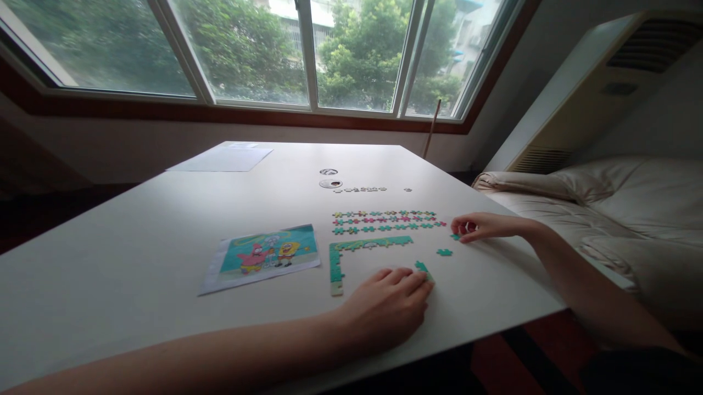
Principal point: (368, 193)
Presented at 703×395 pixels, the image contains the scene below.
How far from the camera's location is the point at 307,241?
0.298m

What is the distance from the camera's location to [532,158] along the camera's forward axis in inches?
58.69

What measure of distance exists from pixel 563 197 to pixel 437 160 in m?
1.131

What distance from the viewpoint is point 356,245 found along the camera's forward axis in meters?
0.298

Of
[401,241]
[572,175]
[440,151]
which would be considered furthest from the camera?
[440,151]

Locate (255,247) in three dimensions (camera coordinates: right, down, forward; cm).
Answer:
(-18.9, 11.9, 28.2)

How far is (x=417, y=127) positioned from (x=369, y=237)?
1.694 m

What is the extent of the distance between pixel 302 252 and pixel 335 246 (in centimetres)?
5.3

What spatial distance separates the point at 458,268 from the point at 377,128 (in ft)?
5.214

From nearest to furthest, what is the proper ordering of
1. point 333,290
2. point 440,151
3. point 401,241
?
point 333,290 → point 401,241 → point 440,151

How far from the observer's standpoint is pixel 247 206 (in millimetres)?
1174

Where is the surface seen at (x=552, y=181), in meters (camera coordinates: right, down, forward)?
(1.510, -0.138, 1.390)

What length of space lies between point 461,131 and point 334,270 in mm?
2182

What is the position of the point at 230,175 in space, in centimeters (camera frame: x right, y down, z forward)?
(-87.7, -15.5, 107.0)

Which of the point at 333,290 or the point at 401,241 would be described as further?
the point at 401,241

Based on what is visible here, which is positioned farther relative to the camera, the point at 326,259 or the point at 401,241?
the point at 401,241

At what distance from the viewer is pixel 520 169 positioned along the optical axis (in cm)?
157.1

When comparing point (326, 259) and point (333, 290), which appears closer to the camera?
point (333, 290)

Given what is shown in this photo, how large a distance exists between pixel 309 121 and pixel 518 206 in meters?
1.787

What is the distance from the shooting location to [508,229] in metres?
0.274

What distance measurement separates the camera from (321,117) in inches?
54.01

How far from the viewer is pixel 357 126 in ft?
4.899

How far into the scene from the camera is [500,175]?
4.365ft
